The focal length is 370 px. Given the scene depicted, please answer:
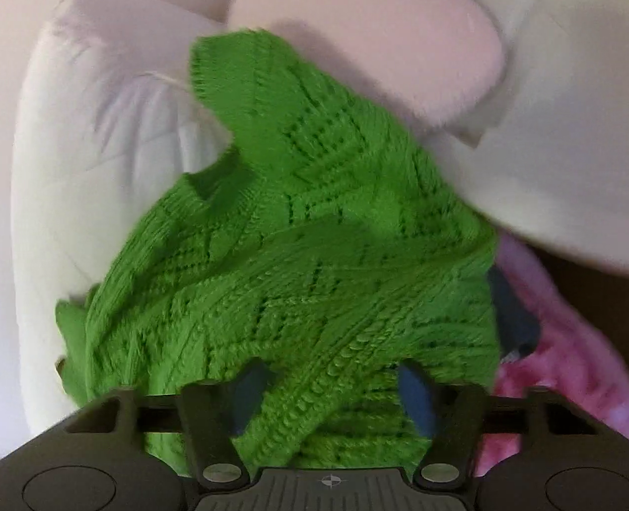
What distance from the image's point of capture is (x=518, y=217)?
177mm

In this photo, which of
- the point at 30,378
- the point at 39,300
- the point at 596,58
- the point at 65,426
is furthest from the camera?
the point at 30,378

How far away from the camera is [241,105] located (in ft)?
0.612

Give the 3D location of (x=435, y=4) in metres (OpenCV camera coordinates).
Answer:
(0.069, -0.150, 0.174)

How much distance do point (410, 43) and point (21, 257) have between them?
1.294ft

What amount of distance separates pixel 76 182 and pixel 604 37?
14.98 inches

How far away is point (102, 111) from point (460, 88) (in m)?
0.244

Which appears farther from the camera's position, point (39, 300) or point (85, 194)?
point (39, 300)

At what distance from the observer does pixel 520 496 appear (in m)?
0.043

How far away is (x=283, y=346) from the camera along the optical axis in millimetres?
166

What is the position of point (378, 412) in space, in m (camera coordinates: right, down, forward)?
(0.027, 0.068, 0.149)

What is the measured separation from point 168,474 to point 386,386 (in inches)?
4.51

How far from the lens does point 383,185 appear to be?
188 millimetres

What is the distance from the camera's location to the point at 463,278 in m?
0.162

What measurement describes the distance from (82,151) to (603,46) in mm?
361

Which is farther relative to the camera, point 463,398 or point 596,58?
point 596,58

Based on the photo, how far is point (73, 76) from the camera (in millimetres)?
212

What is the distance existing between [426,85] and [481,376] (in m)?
0.154

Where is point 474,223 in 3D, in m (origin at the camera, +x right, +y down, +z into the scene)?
(0.082, -0.017, 0.177)

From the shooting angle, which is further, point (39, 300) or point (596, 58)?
point (39, 300)

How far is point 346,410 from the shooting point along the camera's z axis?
0.149 metres

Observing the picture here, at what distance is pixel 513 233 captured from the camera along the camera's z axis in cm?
18.1

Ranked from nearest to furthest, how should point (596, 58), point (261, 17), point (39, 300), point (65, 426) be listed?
point (65, 426)
point (596, 58)
point (261, 17)
point (39, 300)
